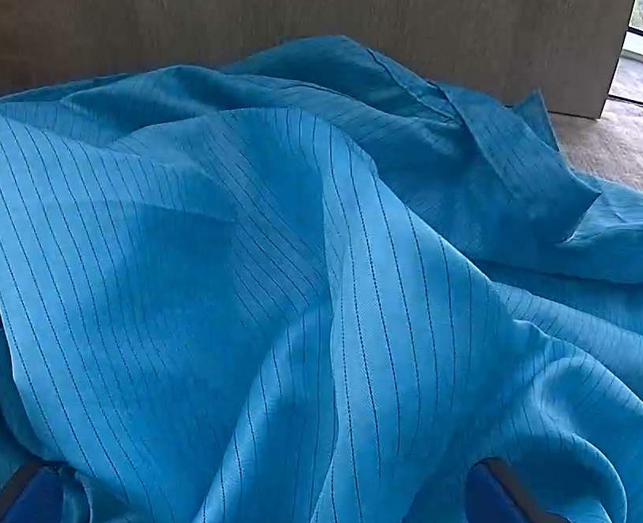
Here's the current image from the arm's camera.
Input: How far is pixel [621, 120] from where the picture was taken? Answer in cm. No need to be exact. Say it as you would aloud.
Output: Thirty-seven centimetres
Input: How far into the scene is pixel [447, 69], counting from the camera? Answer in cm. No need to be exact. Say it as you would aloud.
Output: Twenty-nine centimetres
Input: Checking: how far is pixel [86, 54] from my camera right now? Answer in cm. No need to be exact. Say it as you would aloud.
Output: Twenty-four centimetres
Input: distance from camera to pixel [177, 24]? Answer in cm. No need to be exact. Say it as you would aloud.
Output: Twenty-four centimetres
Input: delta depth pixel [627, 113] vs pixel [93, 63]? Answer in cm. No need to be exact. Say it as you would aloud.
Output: Fourteen centimetres
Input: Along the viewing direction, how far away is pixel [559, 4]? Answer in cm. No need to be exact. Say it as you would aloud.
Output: Twenty-six centimetres
